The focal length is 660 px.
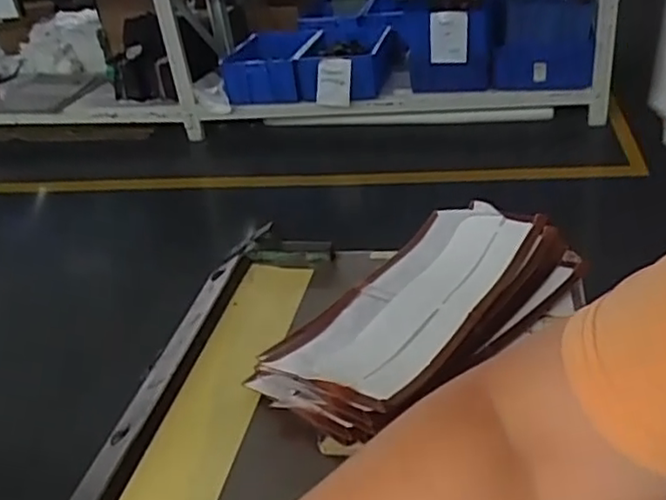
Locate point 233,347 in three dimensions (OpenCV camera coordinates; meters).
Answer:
(-0.073, 0.072, 0.496)

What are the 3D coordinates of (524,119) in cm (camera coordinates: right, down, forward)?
(77.9, -53.0, 264.7)

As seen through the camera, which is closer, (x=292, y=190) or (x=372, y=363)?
(x=372, y=363)

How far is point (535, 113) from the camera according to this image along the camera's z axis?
102.11 inches

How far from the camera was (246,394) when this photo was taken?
0.45 metres

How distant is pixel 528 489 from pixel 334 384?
0.492 ft

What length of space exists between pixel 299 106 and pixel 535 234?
233.7 centimetres

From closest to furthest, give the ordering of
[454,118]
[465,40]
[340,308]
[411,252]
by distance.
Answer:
[340,308]
[411,252]
[465,40]
[454,118]

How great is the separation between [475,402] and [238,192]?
2437mm

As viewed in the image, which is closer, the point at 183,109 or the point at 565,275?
the point at 565,275

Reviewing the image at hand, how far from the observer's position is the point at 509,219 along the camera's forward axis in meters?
0.52

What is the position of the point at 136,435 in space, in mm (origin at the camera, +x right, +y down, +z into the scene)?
(-124, 117, 428)

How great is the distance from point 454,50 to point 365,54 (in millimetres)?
364

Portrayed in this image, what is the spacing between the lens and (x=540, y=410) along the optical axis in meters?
0.27

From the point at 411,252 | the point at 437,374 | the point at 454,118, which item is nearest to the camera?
the point at 437,374

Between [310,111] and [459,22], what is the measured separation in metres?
0.73

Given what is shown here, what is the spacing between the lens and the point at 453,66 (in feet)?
8.30

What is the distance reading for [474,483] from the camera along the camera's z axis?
27.1 cm

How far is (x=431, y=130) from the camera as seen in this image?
2785 mm

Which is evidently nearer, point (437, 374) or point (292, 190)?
point (437, 374)

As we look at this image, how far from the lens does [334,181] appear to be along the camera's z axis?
255.9 cm

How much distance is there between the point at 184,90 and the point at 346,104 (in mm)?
688

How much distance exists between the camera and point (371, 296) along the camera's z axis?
494 millimetres
